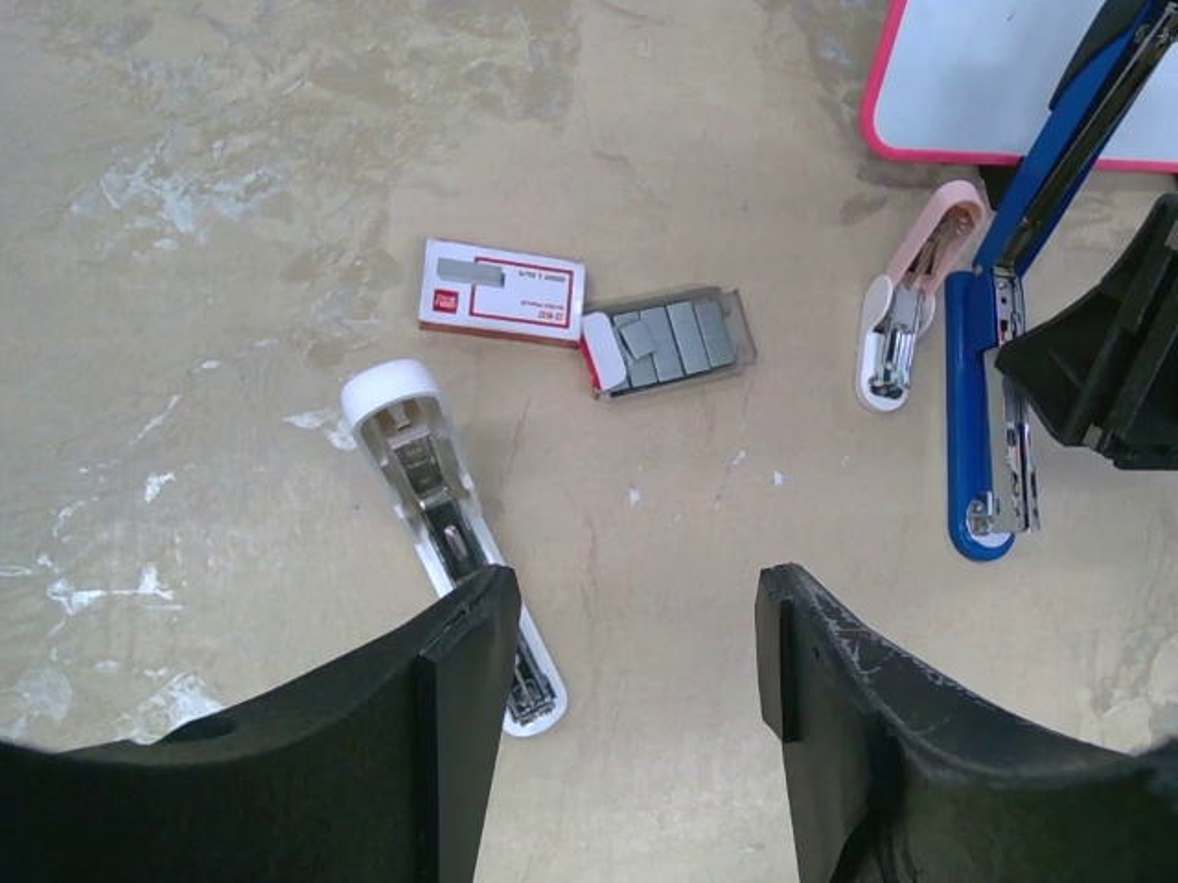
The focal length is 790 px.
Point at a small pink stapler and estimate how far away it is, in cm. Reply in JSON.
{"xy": [902, 293], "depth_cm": 39.2}
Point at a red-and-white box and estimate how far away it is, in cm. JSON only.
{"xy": [501, 293], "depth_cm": 34.0}
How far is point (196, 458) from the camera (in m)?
0.311
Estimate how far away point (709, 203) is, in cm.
39.1
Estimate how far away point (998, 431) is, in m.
0.395
